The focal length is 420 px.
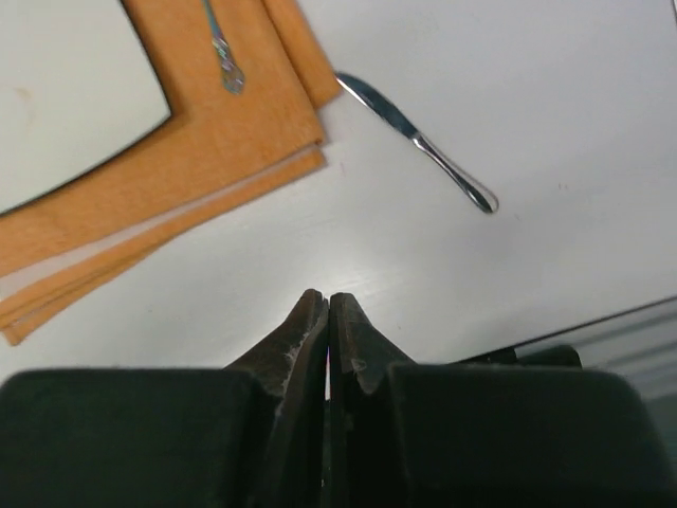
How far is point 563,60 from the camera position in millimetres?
348

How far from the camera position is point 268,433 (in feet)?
0.152

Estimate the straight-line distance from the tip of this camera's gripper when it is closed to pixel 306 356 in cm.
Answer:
6.3

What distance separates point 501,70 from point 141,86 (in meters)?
0.312

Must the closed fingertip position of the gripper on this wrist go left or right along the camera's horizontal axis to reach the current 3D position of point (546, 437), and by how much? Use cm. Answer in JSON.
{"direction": "right", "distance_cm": 1.8}

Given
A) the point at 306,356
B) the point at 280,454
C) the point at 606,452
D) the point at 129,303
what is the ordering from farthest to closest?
the point at 129,303 > the point at 306,356 > the point at 280,454 > the point at 606,452

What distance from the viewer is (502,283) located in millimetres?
382

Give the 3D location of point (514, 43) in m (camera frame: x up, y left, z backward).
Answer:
(0.176, -0.152, -0.349)

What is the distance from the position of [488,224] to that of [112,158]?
34.7cm

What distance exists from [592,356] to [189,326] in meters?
0.388

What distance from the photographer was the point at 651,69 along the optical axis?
0.344m

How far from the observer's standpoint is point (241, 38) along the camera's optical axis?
35.5 cm

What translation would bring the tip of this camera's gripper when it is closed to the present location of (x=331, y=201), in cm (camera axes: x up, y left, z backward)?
(6.4, 0.1, -23.3)

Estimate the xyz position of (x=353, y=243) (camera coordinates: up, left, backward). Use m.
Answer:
(0.007, -0.017, -0.387)

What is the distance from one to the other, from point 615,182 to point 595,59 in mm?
105

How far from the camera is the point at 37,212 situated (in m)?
0.389

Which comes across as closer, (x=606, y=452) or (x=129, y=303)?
(x=606, y=452)

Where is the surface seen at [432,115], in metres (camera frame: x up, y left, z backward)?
(0.119, -0.085, -0.364)

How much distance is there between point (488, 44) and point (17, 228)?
0.462 m

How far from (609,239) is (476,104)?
0.170 m

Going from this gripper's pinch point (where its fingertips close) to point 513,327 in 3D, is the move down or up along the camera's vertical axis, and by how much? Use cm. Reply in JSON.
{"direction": "down", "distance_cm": 5.3}

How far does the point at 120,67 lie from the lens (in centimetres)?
35.9

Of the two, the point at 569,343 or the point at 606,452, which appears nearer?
the point at 606,452

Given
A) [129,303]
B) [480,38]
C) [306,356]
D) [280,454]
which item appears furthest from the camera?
[129,303]

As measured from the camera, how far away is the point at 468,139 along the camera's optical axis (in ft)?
1.196

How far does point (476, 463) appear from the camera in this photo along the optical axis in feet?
0.095

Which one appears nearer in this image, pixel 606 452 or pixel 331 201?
pixel 606 452
